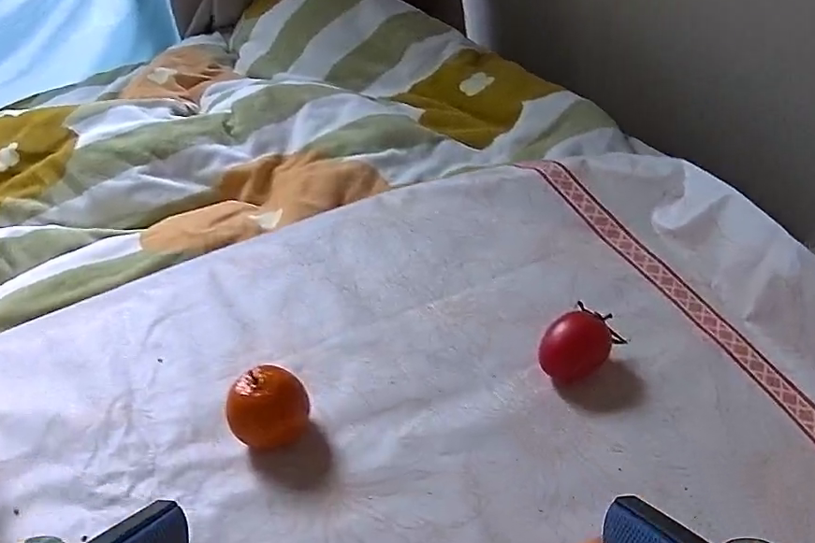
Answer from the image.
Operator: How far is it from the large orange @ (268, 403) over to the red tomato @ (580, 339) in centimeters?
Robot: 14.1 cm
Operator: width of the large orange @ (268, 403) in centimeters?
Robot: 3.6 cm
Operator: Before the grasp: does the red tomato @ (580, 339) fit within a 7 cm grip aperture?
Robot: yes
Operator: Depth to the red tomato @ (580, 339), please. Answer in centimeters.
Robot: 30.7 cm
